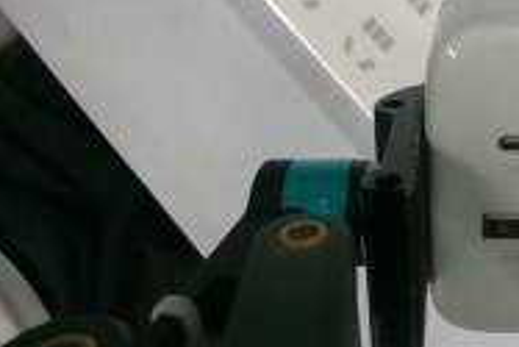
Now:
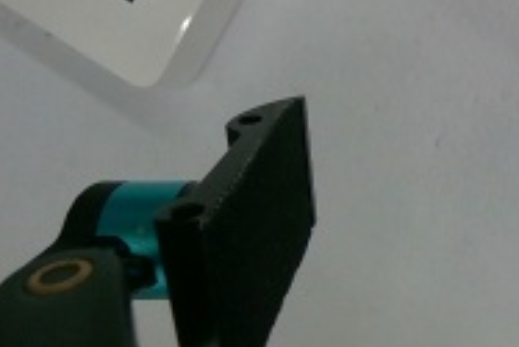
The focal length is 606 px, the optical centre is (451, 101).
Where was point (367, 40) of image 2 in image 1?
out of view
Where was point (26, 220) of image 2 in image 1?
hidden
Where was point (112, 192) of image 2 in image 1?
on the gripper
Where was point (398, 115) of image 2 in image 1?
out of view
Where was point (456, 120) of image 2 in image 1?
out of view
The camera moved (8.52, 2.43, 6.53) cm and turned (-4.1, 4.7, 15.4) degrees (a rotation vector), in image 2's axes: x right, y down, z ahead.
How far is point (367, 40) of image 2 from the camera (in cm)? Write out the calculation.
Match in image 1: out of view, so can't triangulate
Depth by eye ≈ 24.6 cm
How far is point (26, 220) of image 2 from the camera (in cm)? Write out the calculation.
Match in image 1: hidden, so can't triangulate
Depth by eye ≈ 26.3 cm
